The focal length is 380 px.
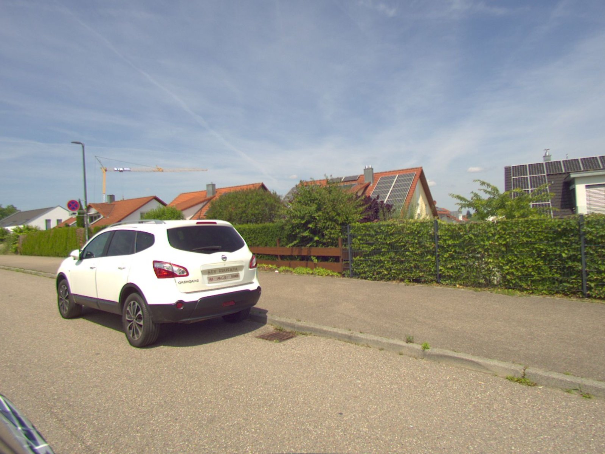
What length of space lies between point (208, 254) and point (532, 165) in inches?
1091

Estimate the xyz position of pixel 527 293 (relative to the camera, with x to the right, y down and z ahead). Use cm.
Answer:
(402, 115, 667)

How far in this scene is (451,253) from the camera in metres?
7.77

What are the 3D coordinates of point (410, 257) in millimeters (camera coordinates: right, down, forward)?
(2384, 648, 8301)

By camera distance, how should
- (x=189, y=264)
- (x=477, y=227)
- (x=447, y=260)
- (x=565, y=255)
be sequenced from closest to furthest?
(x=189, y=264) → (x=565, y=255) → (x=477, y=227) → (x=447, y=260)

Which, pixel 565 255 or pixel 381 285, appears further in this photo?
pixel 381 285

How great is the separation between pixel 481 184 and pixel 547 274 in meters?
8.37

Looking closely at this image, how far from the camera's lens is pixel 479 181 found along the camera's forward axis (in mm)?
14136

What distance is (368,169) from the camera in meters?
31.4

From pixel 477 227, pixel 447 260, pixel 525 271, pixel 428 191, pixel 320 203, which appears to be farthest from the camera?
pixel 428 191

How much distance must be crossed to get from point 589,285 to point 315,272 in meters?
5.83

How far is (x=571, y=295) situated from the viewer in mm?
6268

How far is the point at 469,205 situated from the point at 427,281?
25.7ft

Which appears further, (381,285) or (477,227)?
(381,285)

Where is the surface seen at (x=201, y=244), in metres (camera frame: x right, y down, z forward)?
(-1.32, 0.23, 4.98)

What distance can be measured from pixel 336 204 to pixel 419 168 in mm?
23030

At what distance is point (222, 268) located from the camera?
5.04 m

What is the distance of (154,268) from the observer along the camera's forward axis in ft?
15.7

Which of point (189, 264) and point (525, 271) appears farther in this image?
point (525, 271)

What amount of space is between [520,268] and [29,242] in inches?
1324

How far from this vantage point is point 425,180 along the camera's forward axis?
31946mm

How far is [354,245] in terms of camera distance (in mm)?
9253

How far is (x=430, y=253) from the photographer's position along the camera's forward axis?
827 cm
